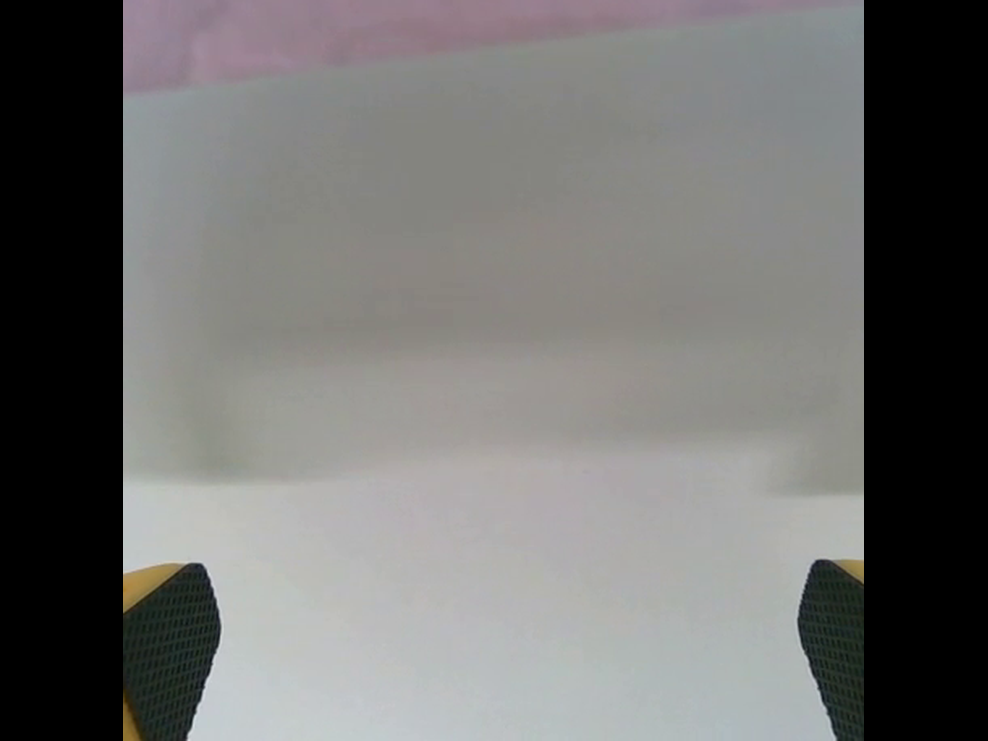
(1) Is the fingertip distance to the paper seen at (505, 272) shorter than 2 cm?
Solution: no
